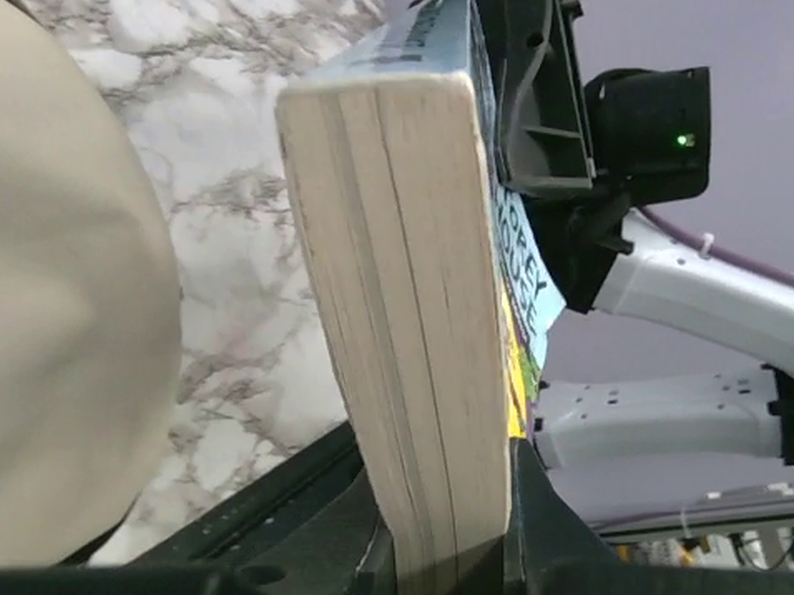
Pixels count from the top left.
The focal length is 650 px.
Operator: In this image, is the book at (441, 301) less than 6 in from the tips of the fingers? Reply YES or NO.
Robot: YES.
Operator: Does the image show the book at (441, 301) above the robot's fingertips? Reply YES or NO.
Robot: YES.
